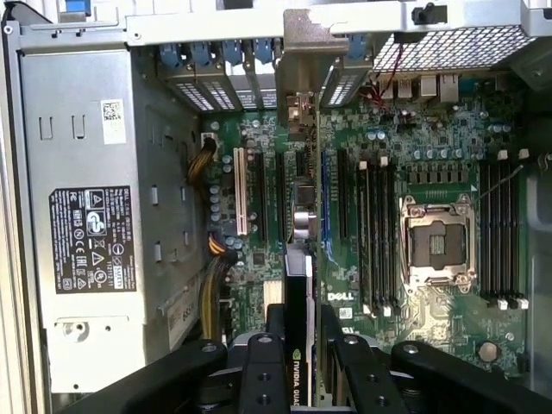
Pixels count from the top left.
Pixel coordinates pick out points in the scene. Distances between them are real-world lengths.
how far apart point (x=41, y=223) and point (x=461, y=174) ~35.4cm
Estimate the camera's range to the gpu at (x=299, y=285). ~13.9cm
Report the depth value at the open CPU socket at (x=435, y=246). ~34.4cm
If I'm looking through this camera, how far away is point (x=54, y=102)? ~20.0cm
What's the range from the camera to point (x=461, y=174)? ~33.6cm
